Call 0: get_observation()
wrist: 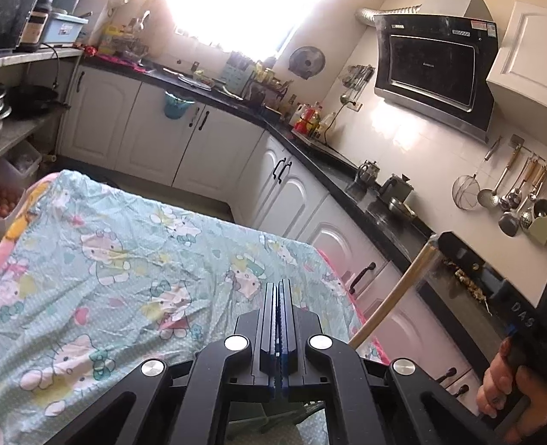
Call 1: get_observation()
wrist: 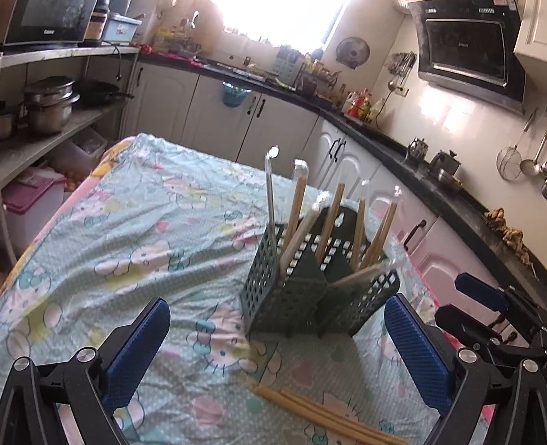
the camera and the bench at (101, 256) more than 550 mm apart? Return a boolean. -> False
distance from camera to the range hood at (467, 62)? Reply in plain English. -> 953 mm.
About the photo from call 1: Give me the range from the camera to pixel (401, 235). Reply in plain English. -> Pixel (401, 235) sits about 817 mm away.
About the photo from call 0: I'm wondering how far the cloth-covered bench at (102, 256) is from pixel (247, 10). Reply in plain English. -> I get 2126 mm.
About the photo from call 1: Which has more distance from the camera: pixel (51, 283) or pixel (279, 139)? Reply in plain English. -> Pixel (279, 139).
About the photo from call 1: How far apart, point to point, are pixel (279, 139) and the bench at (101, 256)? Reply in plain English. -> Close to 1571 mm.
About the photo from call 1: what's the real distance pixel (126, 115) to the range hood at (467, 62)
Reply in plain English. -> Roughly 2083 mm.
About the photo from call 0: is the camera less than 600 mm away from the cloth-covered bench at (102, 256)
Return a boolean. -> True
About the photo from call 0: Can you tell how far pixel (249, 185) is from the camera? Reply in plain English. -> It's 1623 mm away.
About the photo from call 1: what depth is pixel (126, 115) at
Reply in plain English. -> Roughly 1438 mm.
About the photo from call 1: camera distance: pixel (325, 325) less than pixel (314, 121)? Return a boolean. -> True
